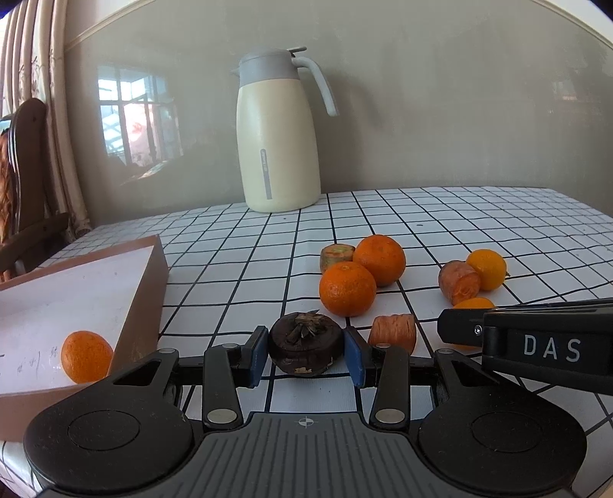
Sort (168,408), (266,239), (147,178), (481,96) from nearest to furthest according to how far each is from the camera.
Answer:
(168,408), (266,239), (481,96), (147,178)

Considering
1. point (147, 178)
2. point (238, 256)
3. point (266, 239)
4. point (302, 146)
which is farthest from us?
point (147, 178)

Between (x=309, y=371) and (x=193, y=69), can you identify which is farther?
(x=193, y=69)

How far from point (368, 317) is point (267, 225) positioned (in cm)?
24.9

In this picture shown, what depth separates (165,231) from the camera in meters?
0.440

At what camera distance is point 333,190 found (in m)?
0.568

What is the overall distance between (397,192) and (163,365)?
507mm

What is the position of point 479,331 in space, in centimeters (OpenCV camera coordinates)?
(7.8, 3.0, 11.1)

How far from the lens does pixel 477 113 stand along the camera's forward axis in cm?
47.6

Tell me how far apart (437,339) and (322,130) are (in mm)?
475

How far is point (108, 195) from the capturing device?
0.583m

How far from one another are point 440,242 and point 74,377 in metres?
0.350

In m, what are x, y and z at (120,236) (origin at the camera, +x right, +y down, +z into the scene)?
(-0.355, -0.057, 0.460)

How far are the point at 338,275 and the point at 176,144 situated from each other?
20.90 inches

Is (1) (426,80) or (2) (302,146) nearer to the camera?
(2) (302,146)

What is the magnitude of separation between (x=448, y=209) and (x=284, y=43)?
0.441m

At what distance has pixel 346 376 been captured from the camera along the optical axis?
0.493 feet

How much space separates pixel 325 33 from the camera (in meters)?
0.427

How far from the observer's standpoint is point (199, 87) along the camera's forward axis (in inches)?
18.93

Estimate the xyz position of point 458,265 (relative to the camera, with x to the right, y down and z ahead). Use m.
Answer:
(0.112, 0.000, 0.190)

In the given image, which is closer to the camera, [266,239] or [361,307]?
[361,307]

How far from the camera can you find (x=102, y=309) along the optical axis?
0.226m

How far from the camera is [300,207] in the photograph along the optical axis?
45.6cm
